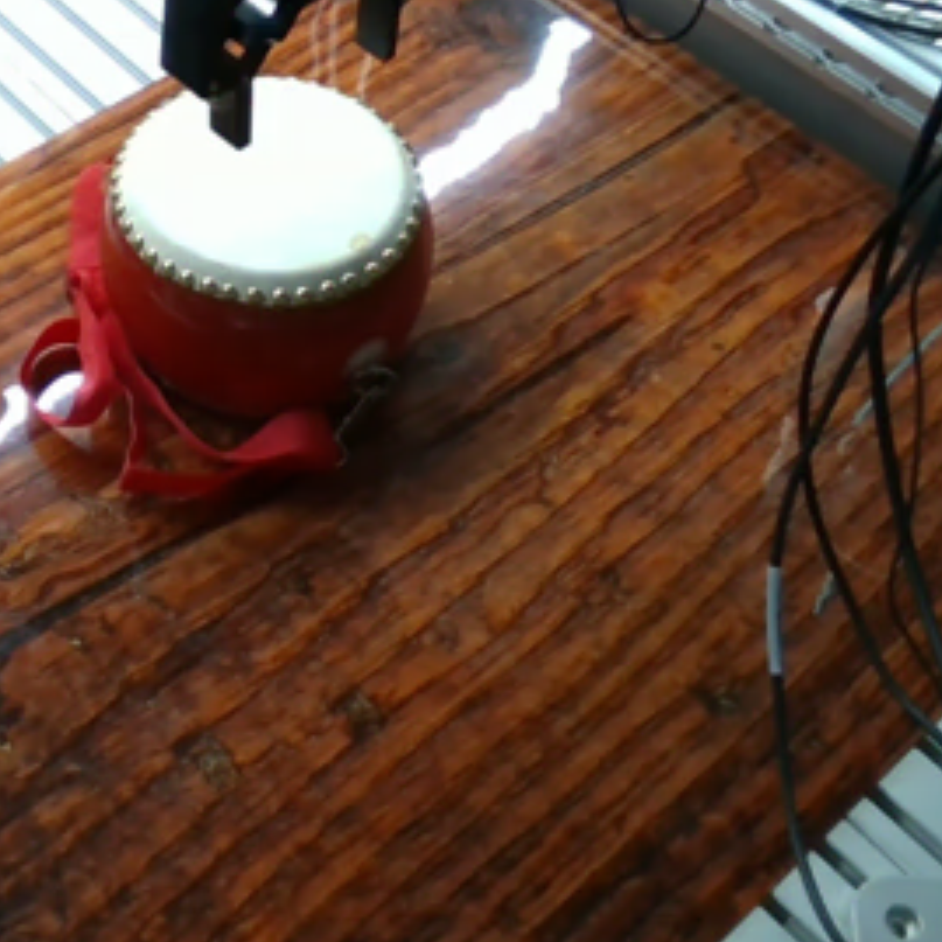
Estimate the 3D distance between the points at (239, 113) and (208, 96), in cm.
1.6
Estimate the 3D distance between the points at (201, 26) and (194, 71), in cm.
2.3
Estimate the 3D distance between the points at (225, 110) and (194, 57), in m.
0.04
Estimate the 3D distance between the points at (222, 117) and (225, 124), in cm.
0.5
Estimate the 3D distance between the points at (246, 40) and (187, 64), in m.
0.03
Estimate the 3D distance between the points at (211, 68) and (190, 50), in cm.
1.6
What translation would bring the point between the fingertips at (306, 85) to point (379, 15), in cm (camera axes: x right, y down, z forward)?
3.4, -3.2, 0.0
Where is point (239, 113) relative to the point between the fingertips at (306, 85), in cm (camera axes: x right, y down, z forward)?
-3.0, 2.0, -3.9
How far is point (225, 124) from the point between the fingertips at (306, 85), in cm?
5.7
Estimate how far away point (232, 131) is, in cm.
71.4
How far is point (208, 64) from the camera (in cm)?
66.3
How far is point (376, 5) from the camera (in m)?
0.74
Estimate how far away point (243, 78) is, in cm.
68.5
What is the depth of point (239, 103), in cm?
70.0
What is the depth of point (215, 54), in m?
0.66
